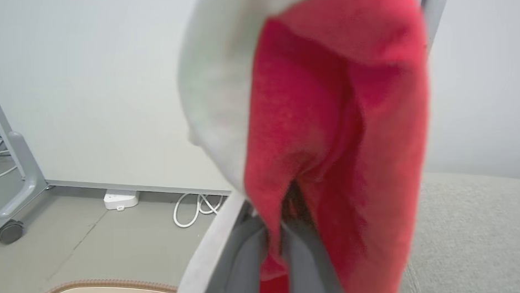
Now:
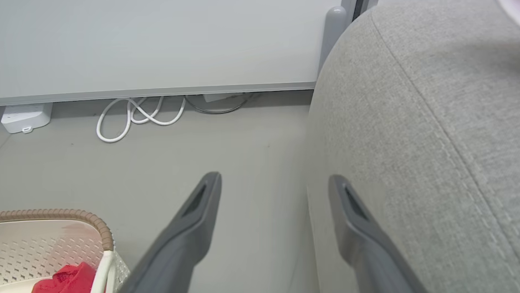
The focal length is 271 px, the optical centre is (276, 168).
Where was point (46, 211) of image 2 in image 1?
[155, 285]
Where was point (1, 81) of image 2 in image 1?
[115, 173]
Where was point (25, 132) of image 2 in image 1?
[118, 210]
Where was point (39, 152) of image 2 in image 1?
[127, 228]
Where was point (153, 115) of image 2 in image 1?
[216, 208]
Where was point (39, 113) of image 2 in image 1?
[133, 197]
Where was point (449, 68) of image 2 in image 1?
[421, 243]
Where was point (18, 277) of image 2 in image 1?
out of view
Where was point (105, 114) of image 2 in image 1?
[179, 202]
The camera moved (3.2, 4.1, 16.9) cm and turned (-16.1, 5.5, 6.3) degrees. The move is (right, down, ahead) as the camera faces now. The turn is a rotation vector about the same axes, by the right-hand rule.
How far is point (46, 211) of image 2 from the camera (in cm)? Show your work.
Match in image 1: (155, 285)
Lens distortion: too large to triangulate
Depth ~ 30.7 cm
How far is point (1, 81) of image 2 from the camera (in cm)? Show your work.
Match in image 1: (115, 173)
Lens distortion: too large to triangulate
Depth ~ 53.0 cm
